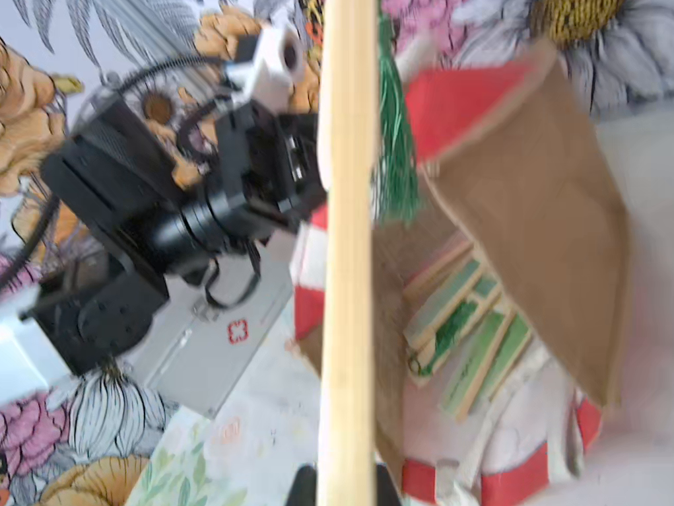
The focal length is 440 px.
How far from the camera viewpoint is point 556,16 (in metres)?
0.478

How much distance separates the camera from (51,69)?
2.256 feet

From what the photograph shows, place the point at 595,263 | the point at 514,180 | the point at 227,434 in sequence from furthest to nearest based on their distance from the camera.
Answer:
1. the point at 227,434
2. the point at 595,263
3. the point at 514,180

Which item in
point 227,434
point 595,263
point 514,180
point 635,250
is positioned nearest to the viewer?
point 514,180

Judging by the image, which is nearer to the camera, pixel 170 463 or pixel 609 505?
pixel 609 505

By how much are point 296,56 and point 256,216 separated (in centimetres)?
13.0

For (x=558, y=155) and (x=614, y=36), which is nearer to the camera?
(x=558, y=155)

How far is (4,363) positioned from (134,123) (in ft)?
0.549

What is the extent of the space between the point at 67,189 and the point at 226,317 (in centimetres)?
40.1

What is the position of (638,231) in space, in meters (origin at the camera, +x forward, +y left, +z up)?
(0.412, -0.285, 0.019)

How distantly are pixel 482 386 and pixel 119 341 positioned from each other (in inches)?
12.67

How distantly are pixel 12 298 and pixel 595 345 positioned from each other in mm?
398

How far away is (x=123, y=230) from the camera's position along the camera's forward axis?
0.310 m

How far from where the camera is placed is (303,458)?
531 millimetres

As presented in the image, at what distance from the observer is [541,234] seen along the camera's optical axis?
0.950ft

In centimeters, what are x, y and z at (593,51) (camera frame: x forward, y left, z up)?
(49.3, -29.5, 21.6)

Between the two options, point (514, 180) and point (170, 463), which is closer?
point (514, 180)

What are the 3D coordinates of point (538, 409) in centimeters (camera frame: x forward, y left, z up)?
(38.9, -17.5, -12.6)

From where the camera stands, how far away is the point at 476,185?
25.5 centimetres

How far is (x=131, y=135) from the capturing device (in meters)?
0.289

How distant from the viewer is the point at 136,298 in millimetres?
304

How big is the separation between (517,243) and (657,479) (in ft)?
0.642

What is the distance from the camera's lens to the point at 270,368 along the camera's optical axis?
0.659 m
